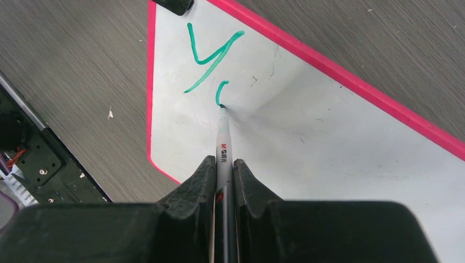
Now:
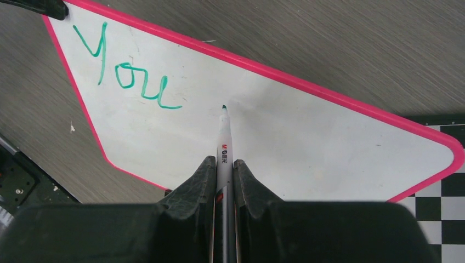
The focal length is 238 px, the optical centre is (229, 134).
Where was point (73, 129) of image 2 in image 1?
[111, 115]
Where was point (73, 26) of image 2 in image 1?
[188, 24]
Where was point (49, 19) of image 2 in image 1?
[157, 8]
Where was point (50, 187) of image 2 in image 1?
[77, 173]
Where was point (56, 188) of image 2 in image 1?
[82, 175]
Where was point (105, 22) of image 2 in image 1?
[241, 31]
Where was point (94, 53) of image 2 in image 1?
[199, 60]
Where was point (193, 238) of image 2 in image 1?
on the gripper
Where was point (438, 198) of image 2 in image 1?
out of view
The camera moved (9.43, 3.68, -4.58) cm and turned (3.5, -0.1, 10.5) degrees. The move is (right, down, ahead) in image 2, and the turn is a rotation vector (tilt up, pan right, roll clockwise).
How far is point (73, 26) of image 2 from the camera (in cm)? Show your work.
Match in image 1: (188, 24)
Lens distortion: small
Corrected for the turn = (188, 24) rotated by (-3.5, 0.1, -10.5) degrees = (172, 50)
Disparity in x = 172 - 73 = 99 px
Pixels from centre = 172 - 229 = -57 px
Depth = (focal length * move right - pixels from centre * move ahead) / disparity = (238 * 9.43 - (-57) * (-4.58)) / 99 = (2244.34 - 261.06) / 99 = 1983.28 / 99 = 20.0 cm
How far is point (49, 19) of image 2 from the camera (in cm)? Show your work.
Match in image 1: (157, 8)
Lens distortion: small
Corrected for the turn = (157, 8) rotated by (-3.5, 0.1, -10.5) degrees = (140, 41)
Disparity in x = 140 - 49 = 91 px
Pixels from centre = 140 - 229 = -89 px
Depth = (focal length * move right - pixels from centre * move ahead) / disparity = (238 * 9.43 - (-89) * (-4.58)) / 91 = (2244.34 - 407.62) / 91 = 1836.72 / 91 = 20.2 cm
